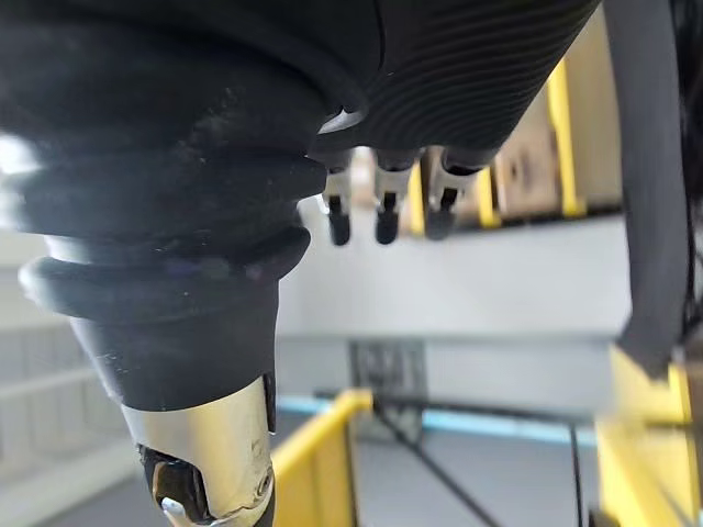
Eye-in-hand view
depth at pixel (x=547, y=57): 6.1 cm
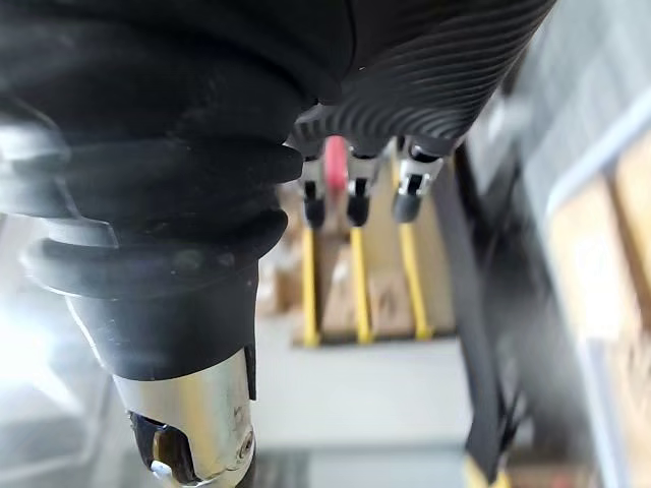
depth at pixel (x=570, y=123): 103.4 cm
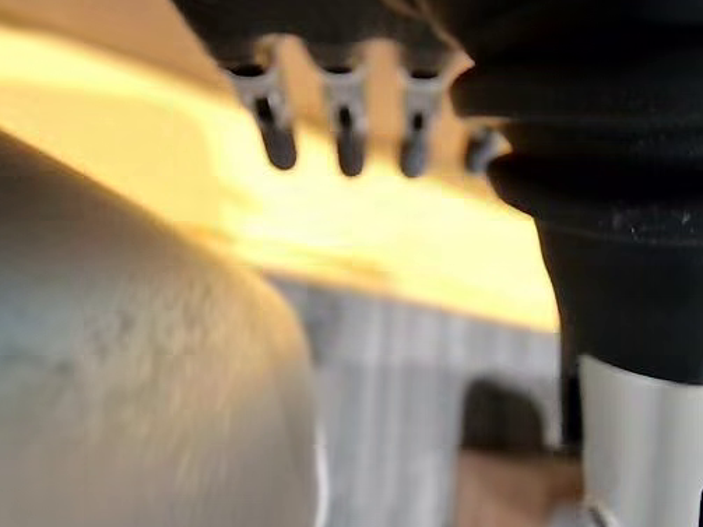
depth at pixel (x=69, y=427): 6.9 cm
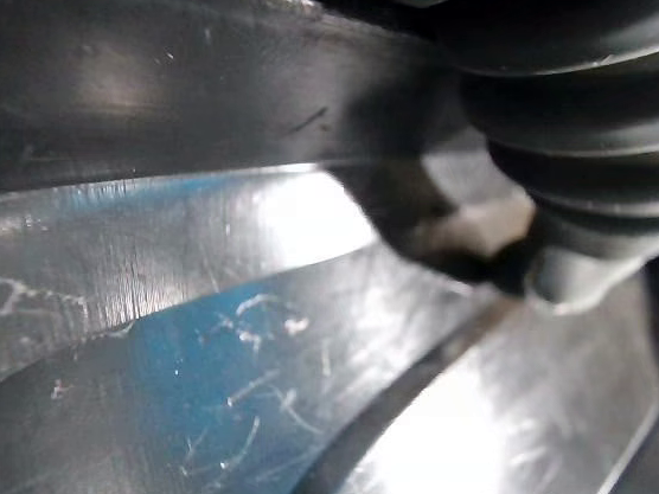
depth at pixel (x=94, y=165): 7.7 cm
